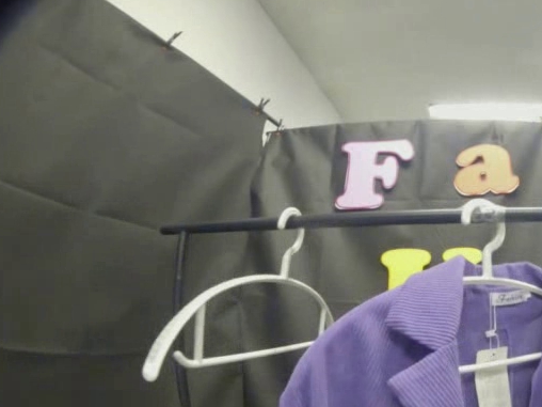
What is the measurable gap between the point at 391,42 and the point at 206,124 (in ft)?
5.897

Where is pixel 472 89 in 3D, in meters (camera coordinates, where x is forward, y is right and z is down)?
(2.462, 1.609, -1.210)

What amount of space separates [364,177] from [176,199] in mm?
691

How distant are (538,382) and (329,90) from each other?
10.473ft

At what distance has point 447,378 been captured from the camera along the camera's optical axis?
18.9cm

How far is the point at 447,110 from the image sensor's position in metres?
2.798

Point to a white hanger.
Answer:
[488, 278]

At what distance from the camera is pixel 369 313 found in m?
0.256

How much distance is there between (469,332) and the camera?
283 mm

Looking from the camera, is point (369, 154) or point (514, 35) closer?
point (369, 154)

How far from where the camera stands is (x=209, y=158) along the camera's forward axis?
4.316 ft

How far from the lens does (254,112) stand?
1.590 meters

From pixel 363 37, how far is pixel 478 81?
107.4 cm

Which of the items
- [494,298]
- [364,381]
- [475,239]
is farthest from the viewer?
[475,239]

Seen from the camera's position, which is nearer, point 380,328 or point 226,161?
point 380,328

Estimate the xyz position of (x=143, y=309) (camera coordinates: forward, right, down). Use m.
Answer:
(0.933, -0.411, 0.316)

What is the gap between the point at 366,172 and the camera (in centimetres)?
125.5

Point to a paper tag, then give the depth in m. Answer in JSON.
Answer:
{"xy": [492, 384], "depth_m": 0.260}

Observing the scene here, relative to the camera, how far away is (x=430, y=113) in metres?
2.965
